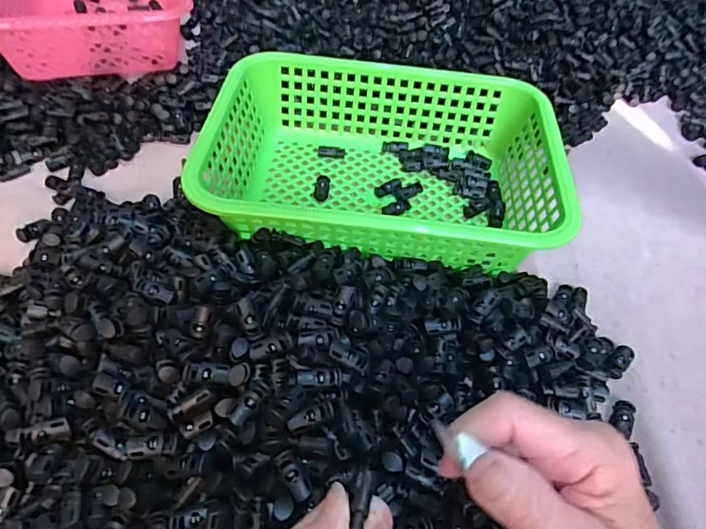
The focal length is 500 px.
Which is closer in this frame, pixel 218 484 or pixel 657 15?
pixel 218 484

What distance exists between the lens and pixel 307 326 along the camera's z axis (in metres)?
0.32

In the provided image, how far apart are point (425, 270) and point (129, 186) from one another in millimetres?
297

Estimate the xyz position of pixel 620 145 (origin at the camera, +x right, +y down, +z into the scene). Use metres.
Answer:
(0.306, -0.136, 0.568)

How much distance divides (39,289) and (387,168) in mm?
322

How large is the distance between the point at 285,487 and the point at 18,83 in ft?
1.67

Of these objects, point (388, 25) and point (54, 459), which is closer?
point (54, 459)

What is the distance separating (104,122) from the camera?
50.5 centimetres

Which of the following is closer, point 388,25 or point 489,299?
point 489,299

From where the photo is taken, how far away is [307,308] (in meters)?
0.32

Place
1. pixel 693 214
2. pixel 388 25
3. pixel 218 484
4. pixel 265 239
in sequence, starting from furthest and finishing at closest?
pixel 388 25 → pixel 693 214 → pixel 265 239 → pixel 218 484

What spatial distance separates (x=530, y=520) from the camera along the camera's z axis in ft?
0.59

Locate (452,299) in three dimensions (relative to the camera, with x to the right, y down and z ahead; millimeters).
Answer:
(72, 25, 359)

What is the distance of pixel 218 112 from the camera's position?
422mm

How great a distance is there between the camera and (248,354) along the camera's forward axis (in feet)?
0.98

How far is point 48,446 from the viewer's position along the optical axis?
28.1 centimetres

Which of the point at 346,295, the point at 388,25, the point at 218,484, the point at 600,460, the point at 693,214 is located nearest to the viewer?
the point at 600,460

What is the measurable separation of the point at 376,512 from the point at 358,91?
15.83 inches

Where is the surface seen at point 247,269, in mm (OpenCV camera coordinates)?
(-74, 3, 348)

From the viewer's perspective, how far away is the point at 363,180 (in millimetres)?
493

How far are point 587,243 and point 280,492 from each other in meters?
0.36

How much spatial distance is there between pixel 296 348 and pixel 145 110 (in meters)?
0.35

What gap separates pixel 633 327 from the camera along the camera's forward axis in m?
0.41
